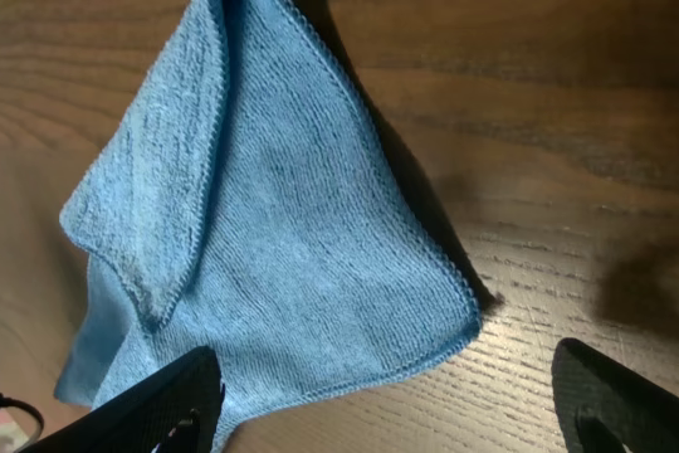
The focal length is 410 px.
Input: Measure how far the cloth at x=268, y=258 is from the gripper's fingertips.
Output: 0.083 m
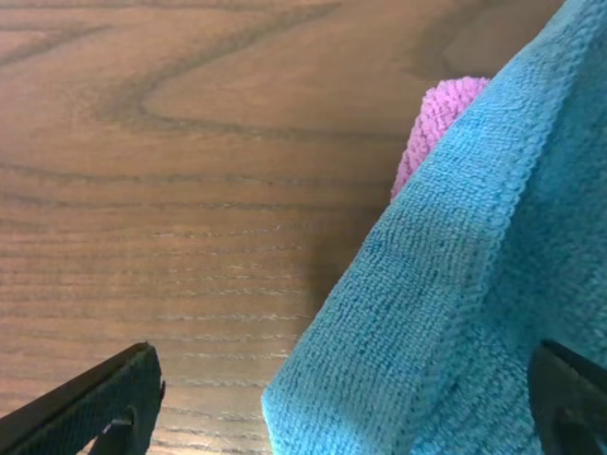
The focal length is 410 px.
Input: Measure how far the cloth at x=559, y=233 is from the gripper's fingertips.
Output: 0.075 m
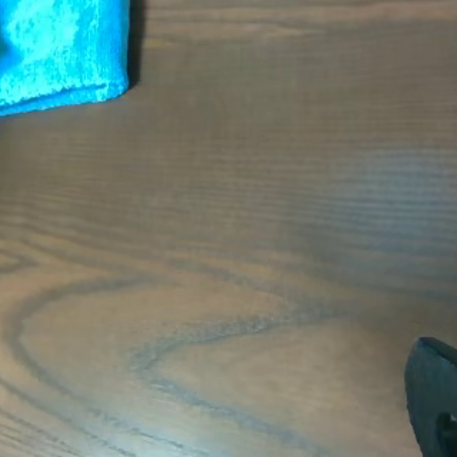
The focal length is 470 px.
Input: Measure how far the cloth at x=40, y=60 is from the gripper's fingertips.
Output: 0.304 m
